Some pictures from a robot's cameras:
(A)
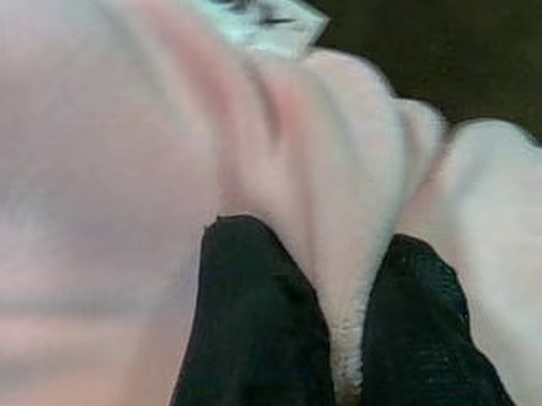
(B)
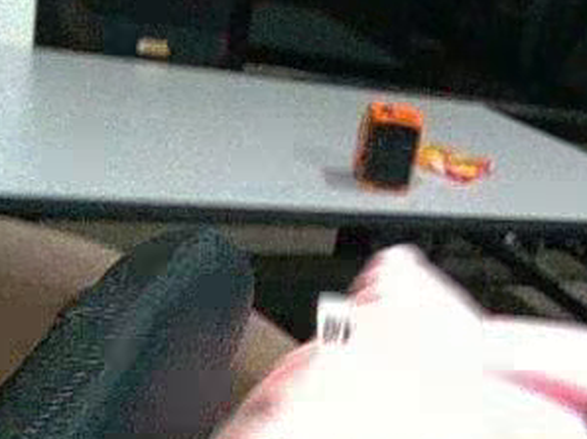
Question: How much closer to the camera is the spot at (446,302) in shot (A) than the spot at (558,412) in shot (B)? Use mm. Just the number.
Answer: 89

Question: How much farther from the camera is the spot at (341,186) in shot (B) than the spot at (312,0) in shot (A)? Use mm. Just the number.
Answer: 454

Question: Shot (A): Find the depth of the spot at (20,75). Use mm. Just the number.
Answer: 98

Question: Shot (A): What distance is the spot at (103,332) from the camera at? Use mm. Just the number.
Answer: 105

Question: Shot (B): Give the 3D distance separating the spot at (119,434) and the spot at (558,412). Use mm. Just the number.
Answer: 117

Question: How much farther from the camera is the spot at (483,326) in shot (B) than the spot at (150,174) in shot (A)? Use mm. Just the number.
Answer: 70

